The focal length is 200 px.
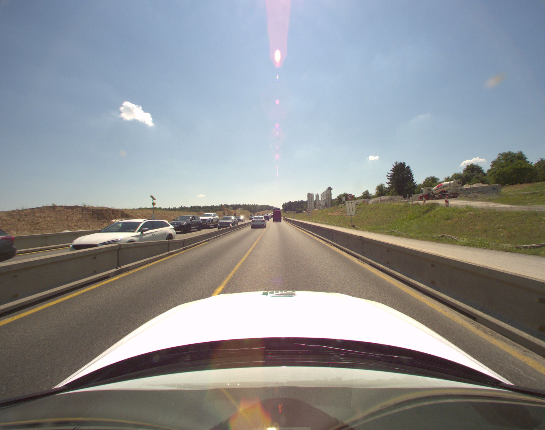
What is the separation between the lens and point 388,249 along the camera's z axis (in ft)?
17.3

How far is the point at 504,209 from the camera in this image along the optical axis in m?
15.7

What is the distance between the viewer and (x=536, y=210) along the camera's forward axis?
550 inches

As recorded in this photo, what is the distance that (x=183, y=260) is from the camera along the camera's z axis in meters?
7.11

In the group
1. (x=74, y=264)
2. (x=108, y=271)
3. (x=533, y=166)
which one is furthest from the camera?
(x=533, y=166)

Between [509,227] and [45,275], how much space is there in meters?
19.9

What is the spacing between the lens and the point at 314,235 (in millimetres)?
15128

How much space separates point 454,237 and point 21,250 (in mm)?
19257

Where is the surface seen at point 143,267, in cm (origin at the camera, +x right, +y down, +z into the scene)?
(-403, 161, 620)

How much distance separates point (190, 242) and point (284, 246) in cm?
464

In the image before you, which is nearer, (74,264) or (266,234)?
(74,264)

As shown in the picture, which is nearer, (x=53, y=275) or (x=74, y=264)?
(x=53, y=275)

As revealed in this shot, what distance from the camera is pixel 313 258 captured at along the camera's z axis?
7060 millimetres

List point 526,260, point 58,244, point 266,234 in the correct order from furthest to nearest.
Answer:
point 266,234 > point 58,244 > point 526,260

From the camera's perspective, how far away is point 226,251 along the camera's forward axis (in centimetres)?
886

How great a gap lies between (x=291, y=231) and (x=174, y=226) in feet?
37.0

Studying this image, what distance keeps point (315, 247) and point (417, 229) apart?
1325 cm

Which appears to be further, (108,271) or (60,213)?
(60,213)

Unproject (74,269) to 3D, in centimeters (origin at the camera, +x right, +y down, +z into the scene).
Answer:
(-438, 119, 444)

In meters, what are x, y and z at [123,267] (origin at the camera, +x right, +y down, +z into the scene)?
(-4.24, 1.48, 5.66)

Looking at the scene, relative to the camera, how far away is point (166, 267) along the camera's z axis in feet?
20.5

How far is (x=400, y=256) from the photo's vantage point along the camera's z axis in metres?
4.74

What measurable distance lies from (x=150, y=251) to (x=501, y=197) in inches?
1669
